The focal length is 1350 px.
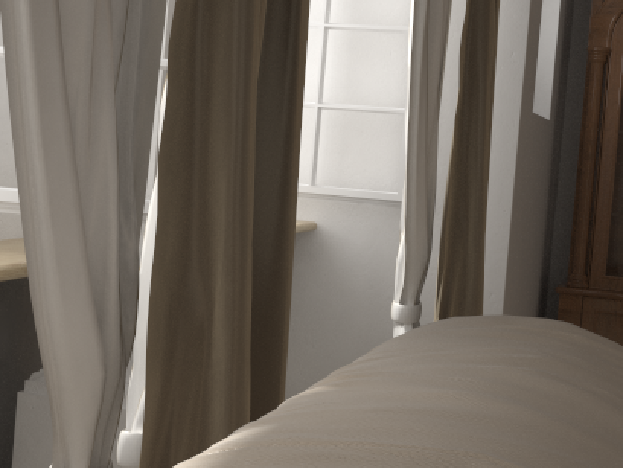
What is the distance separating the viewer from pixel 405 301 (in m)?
4.04

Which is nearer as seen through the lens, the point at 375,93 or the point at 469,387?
the point at 469,387

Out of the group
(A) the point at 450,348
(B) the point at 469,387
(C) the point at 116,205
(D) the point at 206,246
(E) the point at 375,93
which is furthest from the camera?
(E) the point at 375,93

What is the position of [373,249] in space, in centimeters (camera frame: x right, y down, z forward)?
(21, 5, 466)

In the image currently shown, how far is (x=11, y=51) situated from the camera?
4.61ft

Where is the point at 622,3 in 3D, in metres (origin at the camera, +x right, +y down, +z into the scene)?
(1.31, -0.97, 5.82)

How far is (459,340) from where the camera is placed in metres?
1.30

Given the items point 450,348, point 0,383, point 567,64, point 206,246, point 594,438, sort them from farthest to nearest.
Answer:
1. point 567,64
2. point 0,383
3. point 206,246
4. point 450,348
5. point 594,438

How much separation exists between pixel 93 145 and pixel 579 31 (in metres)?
5.15

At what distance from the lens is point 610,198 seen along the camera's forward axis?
586 cm

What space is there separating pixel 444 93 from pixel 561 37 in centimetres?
148

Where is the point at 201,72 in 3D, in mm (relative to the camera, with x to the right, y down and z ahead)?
(-136, -200, 1664)

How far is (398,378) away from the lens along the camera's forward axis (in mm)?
1053

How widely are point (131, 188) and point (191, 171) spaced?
11 cm

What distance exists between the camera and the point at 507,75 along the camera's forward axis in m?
4.53

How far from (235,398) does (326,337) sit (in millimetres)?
3052

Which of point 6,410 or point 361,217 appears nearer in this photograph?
point 6,410

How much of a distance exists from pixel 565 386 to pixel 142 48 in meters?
0.87

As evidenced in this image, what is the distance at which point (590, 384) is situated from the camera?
44.6 inches

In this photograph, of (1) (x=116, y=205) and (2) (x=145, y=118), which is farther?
(2) (x=145, y=118)

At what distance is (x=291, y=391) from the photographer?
4.75 metres

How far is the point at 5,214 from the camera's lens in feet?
9.60

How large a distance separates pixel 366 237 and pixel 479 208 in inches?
30.7
